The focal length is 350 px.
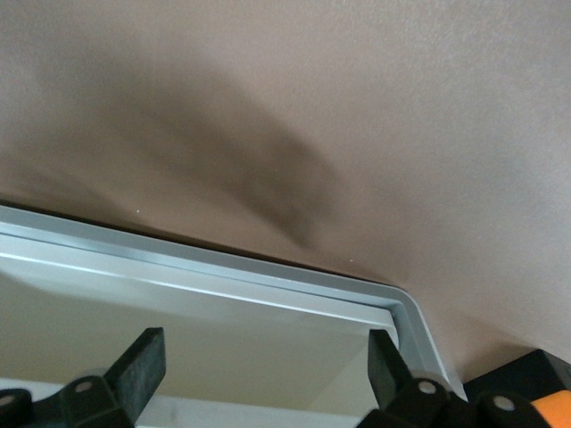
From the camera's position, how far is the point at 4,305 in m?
0.182

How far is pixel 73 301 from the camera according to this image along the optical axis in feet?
0.626

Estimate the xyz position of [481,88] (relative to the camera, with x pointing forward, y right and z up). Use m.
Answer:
(0.143, 0.081, 0.054)

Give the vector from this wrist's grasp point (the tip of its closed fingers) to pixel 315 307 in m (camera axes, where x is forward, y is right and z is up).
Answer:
(0.037, 0.026, 0.010)

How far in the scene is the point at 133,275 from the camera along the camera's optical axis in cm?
17.8

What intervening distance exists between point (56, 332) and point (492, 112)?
257mm

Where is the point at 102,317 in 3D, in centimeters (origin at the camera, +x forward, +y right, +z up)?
(20.2, -10.9, -5.9)

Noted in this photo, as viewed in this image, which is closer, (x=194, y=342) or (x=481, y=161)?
(x=481, y=161)

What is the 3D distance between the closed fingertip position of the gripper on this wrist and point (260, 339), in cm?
6.2

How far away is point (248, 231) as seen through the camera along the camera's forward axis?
0.640 ft

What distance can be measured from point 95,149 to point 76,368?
0.150 meters

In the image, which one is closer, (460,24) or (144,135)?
(460,24)

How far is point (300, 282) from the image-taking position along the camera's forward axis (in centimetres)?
20.2

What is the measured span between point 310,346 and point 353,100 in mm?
159

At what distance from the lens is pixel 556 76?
0.458 feet

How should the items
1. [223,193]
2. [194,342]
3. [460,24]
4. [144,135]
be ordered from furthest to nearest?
[194,342] → [223,193] → [144,135] → [460,24]

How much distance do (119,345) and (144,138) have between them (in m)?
0.138

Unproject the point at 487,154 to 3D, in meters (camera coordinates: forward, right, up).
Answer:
(0.163, 0.094, 0.030)

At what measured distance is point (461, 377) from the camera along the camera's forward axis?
30.5 centimetres

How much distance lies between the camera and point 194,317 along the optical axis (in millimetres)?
206

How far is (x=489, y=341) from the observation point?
10.44 inches

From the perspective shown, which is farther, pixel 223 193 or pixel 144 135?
pixel 223 193

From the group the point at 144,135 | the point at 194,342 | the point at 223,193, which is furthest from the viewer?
the point at 194,342

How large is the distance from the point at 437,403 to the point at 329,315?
4.15 inches

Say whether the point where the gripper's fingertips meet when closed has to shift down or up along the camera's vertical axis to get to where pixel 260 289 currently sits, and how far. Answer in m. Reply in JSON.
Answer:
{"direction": "up", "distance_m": 0.022}

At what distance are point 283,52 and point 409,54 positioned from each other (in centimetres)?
4.9

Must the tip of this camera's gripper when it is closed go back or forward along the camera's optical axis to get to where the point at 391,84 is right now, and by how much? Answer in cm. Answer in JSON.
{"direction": "back", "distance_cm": 2.2}
